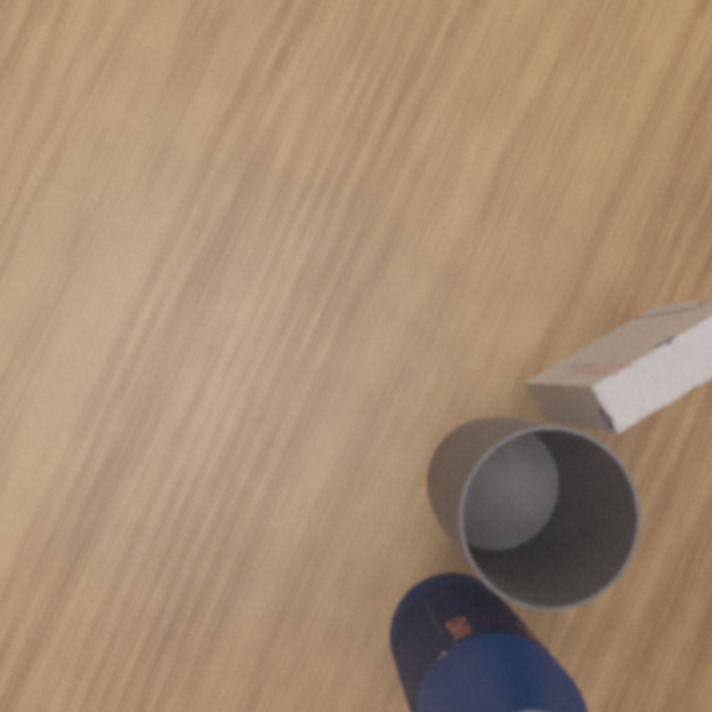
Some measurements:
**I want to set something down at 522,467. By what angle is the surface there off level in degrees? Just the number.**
0

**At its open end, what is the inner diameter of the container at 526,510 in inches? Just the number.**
1.9

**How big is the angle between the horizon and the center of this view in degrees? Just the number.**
86

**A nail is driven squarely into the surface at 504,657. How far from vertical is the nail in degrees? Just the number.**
71

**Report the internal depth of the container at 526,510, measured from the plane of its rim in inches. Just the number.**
2.7

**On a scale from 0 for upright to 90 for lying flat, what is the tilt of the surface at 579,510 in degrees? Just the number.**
2

